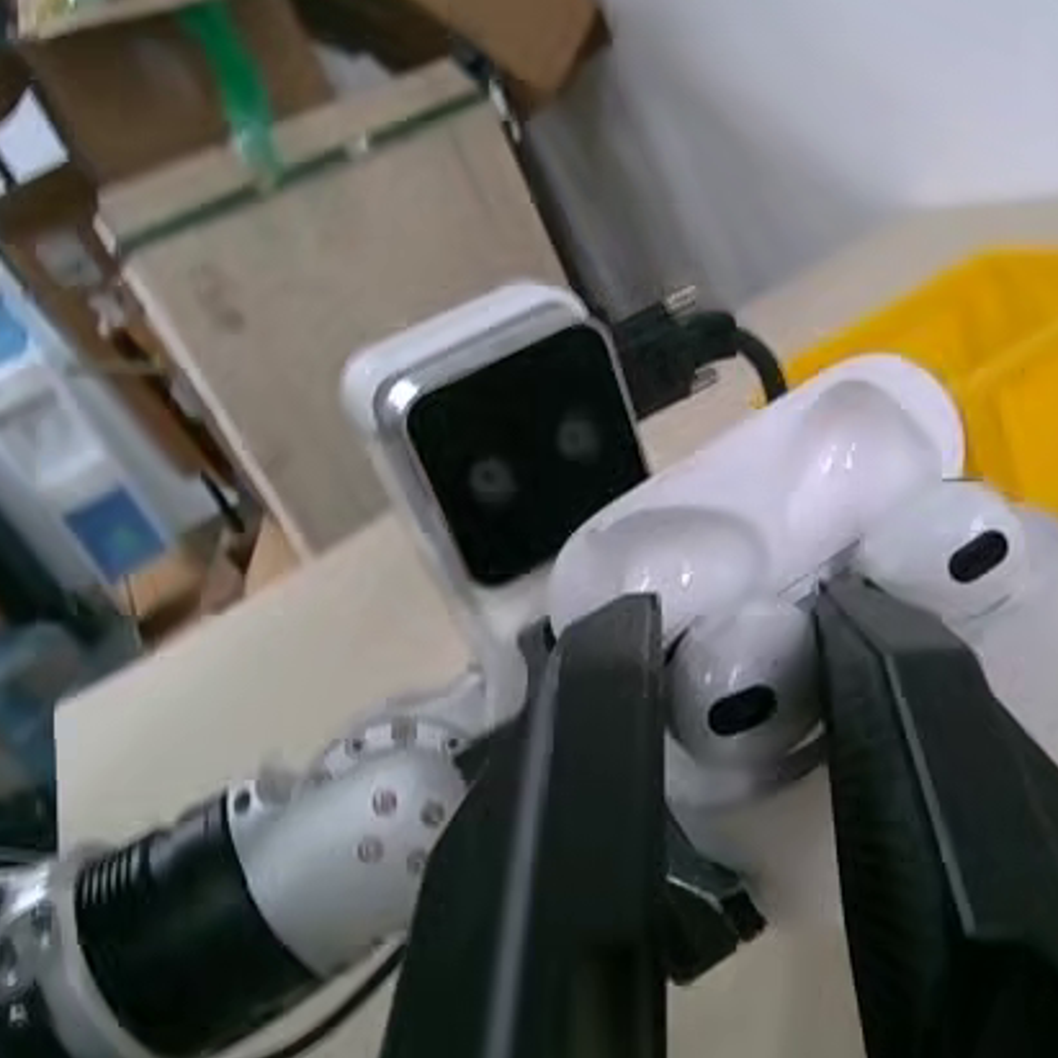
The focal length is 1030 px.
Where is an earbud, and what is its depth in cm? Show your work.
Position in the image: (948, 549)
Opposite edges: (907, 504), (987, 611)
Span in the image = √((987 − 907)² + (611 − 504)²) = 134 px
Physical span ≈ 1.5 cm
Distance from the camera = focal length × physical span / span in the image = 1030 × 1.5 / 134 = 11.5 cm
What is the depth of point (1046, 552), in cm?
11.6
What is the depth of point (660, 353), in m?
0.22
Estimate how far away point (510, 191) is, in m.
0.98
